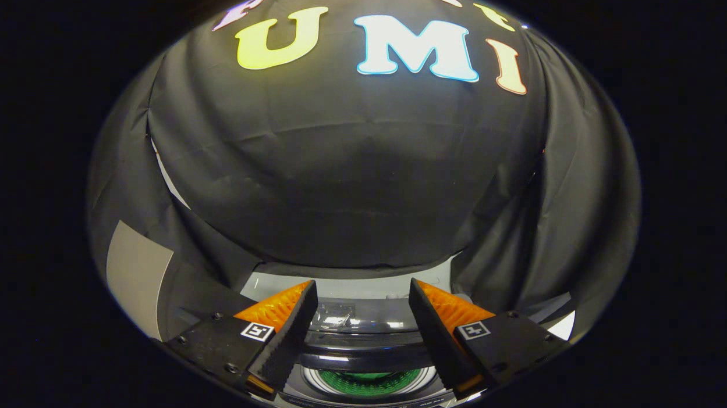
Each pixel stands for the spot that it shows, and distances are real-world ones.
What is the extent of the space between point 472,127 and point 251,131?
74.3cm

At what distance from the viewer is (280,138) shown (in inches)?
20.97

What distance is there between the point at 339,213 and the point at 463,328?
0.699 metres

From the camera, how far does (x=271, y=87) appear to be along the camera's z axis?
1.351ft

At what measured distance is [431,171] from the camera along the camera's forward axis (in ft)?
2.011

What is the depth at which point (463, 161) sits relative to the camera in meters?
0.589

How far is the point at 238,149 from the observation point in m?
0.540

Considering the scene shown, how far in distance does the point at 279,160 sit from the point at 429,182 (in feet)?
1.771

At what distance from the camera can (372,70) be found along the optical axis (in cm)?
39.4

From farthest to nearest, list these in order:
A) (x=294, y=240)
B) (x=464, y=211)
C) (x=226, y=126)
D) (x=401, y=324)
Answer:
(x=294, y=240)
(x=464, y=211)
(x=226, y=126)
(x=401, y=324)

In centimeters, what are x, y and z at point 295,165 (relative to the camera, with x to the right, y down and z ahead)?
(-23.4, -15.0, 60.4)

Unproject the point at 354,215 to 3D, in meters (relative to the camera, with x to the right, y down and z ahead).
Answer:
(-0.037, 0.052, 0.753)

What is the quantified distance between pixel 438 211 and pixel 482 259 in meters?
0.466

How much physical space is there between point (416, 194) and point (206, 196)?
91.0 cm

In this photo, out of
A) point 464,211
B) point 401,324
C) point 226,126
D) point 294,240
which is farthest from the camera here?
point 294,240

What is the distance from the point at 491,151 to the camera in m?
0.559

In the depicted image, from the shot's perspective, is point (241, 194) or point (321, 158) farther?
point (241, 194)

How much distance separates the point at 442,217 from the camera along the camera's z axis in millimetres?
780

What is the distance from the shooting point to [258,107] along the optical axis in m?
0.449

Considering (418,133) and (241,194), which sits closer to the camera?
(418,133)

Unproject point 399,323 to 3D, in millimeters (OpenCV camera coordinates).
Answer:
(59, 231, 249)

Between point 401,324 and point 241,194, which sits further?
point 241,194

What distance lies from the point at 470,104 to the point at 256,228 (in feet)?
3.489
